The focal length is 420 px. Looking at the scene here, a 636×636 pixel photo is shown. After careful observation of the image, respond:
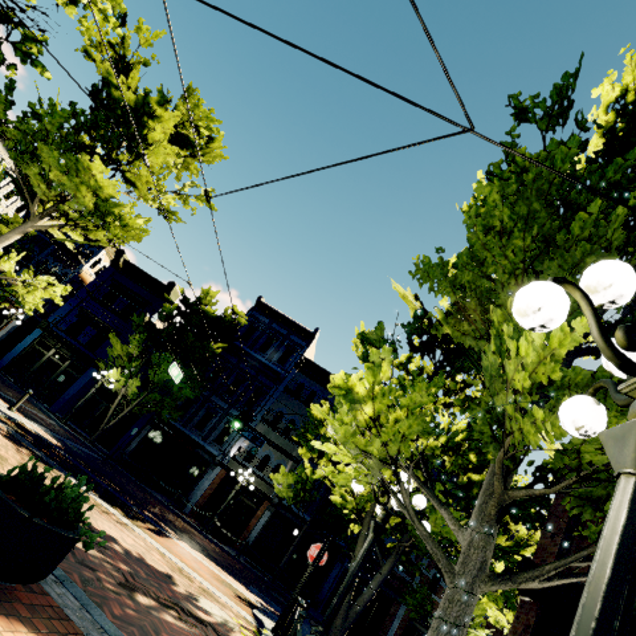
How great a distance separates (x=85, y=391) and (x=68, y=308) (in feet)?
20.9

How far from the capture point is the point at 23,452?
9.80 meters

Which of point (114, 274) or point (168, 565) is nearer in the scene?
point (168, 565)

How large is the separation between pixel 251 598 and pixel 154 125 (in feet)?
45.2

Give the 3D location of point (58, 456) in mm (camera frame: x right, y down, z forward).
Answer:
(-7771, 4226, 12763)

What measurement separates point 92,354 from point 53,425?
957cm

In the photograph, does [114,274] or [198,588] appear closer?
[198,588]

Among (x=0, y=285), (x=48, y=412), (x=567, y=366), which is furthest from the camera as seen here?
(x=48, y=412)

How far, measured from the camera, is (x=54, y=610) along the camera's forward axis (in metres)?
3.66

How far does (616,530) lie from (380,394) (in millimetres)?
3290

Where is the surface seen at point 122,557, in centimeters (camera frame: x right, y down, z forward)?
(-337, 417, 719)

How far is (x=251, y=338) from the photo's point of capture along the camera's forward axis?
101ft

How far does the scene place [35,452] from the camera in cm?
1082

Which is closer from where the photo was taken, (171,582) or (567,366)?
(567,366)

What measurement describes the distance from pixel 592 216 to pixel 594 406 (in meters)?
2.86

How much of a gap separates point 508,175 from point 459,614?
14.9 feet

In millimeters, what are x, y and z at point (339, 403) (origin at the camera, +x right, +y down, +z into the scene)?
(272, 1044, 5012)

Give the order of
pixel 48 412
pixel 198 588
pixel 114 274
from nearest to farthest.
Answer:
pixel 198 588, pixel 48 412, pixel 114 274

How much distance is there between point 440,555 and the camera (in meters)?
4.20

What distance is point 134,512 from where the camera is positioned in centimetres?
1261

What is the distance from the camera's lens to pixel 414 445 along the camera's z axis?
5.80 metres

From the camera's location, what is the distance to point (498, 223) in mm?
4861

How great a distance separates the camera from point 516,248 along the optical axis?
4735 millimetres
